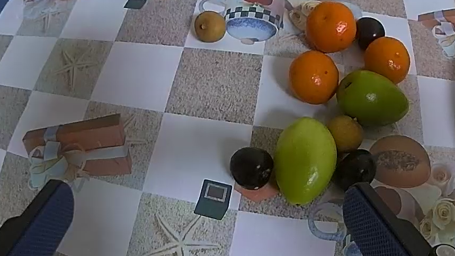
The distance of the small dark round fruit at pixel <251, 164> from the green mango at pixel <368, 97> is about 88 mm.
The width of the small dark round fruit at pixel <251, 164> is 27 mm.
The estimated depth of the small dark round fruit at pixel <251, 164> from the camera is 194 mm.
